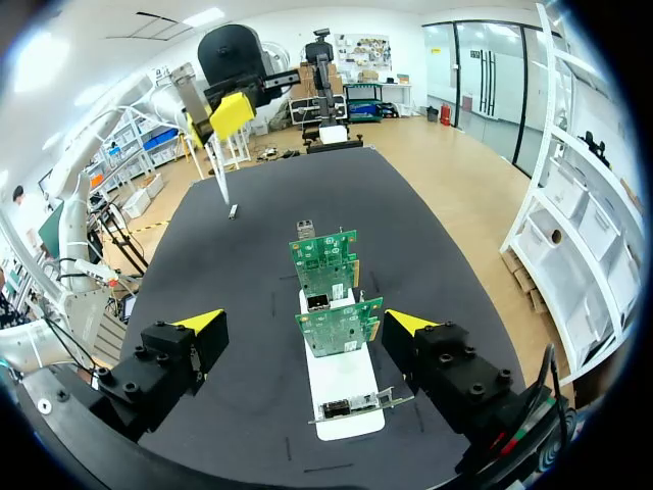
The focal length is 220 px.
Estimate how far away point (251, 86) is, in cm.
15.9
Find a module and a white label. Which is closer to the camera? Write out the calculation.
Module: pixel (324, 264), depth ≈ 23.0 cm
White label: pixel (337, 290), depth ≈ 26.5 cm
Compare the depths: 23.0 < 26.5
Closer to the camera: module
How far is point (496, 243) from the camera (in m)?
1.189
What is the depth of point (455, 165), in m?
2.028
